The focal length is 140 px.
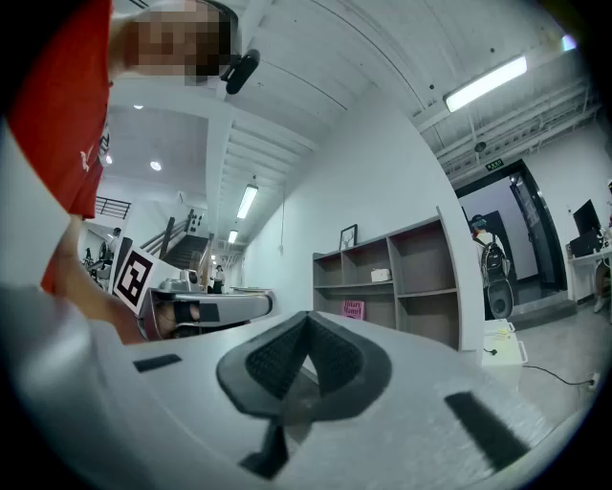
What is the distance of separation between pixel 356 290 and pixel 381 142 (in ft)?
3.551

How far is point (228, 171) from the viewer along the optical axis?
7.324 feet

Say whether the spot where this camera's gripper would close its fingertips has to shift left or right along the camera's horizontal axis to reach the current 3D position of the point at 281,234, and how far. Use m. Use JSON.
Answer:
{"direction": "left", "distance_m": 0.411}

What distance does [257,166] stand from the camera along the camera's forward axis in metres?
2.183

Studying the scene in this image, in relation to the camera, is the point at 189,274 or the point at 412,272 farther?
the point at 412,272

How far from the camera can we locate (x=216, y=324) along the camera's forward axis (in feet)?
0.392

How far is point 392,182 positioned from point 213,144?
6.869 feet

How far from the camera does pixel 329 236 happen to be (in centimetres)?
123.6

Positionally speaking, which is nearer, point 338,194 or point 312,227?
point 338,194

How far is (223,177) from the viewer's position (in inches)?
92.51

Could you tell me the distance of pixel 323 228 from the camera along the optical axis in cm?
133.1

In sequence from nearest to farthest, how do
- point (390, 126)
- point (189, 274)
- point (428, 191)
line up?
point (189, 274) → point (428, 191) → point (390, 126)

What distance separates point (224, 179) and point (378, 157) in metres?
2.651

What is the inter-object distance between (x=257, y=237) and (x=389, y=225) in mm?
3250

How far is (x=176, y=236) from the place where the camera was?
13.030ft

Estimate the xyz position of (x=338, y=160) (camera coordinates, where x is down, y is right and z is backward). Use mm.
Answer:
(-802, 299, -1295)

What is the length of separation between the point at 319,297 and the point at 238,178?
251.7 centimetres

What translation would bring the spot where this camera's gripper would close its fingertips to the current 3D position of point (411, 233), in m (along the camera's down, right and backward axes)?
(-0.093, 0.485, -0.479)

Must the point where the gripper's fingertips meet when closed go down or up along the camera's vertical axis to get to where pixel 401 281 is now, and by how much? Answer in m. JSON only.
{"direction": "down", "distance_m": 0.138}

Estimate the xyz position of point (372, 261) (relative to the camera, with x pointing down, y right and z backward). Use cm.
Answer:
(12.0, 38.4, -82.1)

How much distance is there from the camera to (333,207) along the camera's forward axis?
125.7 centimetres

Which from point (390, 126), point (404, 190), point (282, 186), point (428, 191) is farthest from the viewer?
point (282, 186)

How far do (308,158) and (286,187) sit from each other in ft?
2.236

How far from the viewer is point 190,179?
112.12 inches

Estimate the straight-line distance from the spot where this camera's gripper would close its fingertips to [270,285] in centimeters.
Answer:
236.2

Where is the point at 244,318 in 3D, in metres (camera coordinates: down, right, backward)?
(0.078, -0.066, -0.130)
